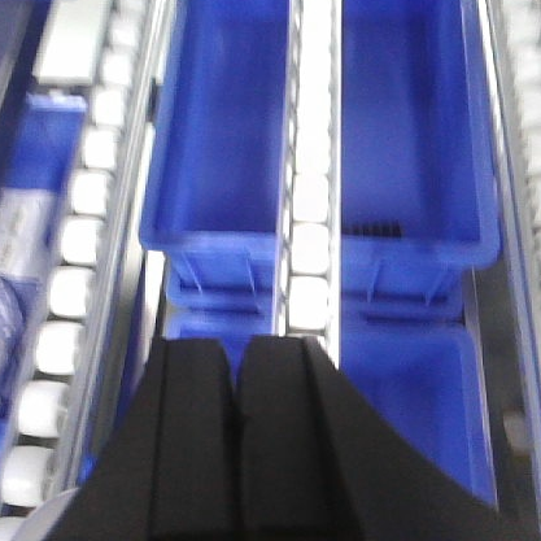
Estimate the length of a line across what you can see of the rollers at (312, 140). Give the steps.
Real span ≈ 3.7 cm
Edge pixels: (286, 140), (339, 140)
Apparent span = 339 - 286 = 53 px
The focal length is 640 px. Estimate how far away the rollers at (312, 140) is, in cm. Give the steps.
Depth = focal length * real span / apparent span = 640 * 3.7 / 53 = 44.7 cm
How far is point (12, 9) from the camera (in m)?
0.500
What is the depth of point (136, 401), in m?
0.098
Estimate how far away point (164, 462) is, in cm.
8.4
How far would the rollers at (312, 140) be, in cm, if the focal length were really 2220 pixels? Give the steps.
Depth = focal length * real span / apparent span = 2220 * 3.7 / 53 = 155.0 cm
